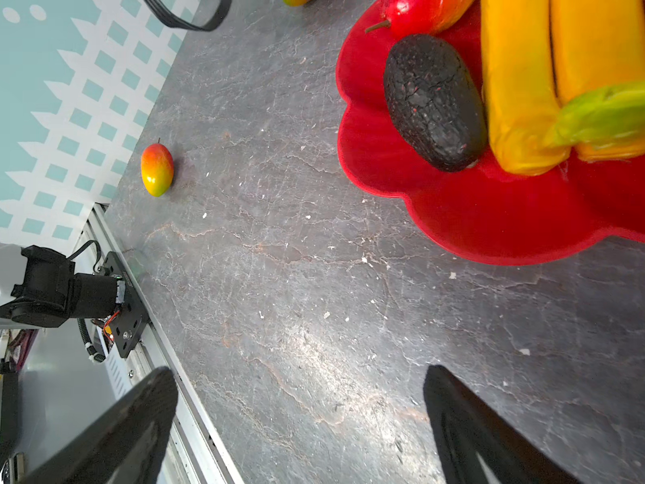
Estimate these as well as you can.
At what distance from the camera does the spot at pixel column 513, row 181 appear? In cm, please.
18.5 centimeters
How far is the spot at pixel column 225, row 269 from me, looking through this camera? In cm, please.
31.4 centimeters
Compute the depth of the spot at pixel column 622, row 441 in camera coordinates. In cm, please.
14.5 centimeters
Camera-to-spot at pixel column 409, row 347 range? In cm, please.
19.9 centimeters
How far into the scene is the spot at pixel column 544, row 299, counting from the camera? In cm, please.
16.9 centimeters
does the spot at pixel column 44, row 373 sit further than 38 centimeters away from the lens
yes
